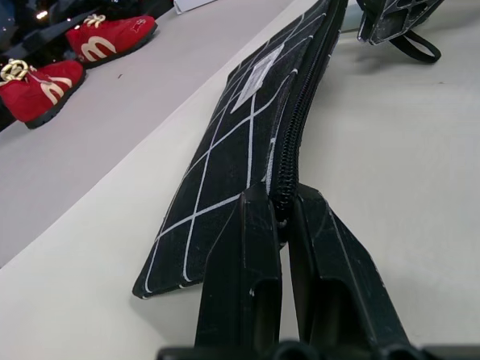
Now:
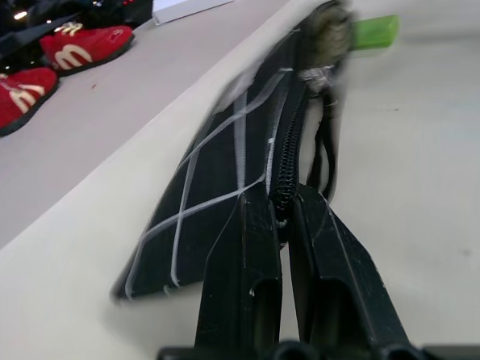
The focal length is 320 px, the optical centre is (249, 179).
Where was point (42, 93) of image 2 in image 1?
[70, 85]
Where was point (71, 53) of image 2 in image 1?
[96, 45]
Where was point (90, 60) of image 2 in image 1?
[115, 51]
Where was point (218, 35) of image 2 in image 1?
[238, 21]
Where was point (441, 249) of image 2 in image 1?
[459, 238]
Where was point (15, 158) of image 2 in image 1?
[47, 148]
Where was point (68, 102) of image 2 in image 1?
[94, 93]
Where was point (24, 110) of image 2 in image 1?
[54, 101]
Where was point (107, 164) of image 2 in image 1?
[130, 153]
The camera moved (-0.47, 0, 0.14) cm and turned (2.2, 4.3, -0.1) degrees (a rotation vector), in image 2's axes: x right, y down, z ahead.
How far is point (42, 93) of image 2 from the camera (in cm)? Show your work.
Match in image 1: (70, 85)
Lens distortion: small
With the camera's turn undone = (70, 85) rotated by (-2.2, -4.3, 0.1) degrees = (39, 94)
Parallax in x = 39 - 42 = -3 px, too small to triangulate
Depth ≈ 50.9 cm
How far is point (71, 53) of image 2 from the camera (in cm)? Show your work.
Match in image 1: (96, 45)
Lens distortion: small
With the camera's turn undone = (96, 45) rotated by (-2.2, -4.3, 0.1) degrees = (68, 54)
Parallax in x = 68 - 71 = -3 px, too small to triangulate
Depth ≈ 55.8 cm
